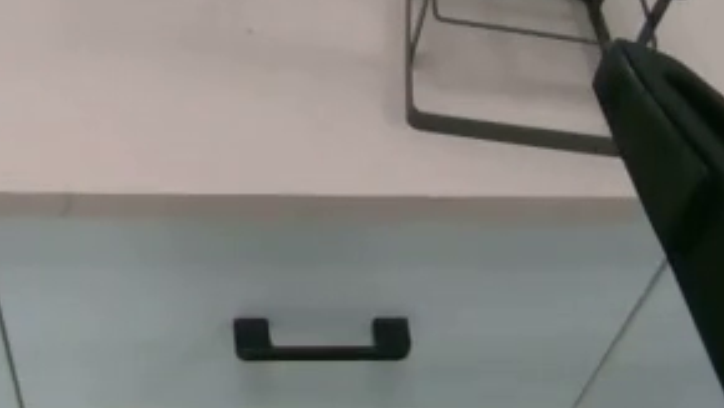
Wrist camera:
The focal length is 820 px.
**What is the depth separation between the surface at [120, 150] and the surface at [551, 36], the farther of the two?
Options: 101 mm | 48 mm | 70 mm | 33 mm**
101 mm

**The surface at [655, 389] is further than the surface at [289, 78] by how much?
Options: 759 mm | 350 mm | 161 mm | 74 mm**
161 mm

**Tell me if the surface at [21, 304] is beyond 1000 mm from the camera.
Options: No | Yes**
No

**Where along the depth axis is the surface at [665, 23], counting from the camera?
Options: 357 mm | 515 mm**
515 mm

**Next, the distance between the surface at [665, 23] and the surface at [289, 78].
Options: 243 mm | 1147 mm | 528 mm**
243 mm

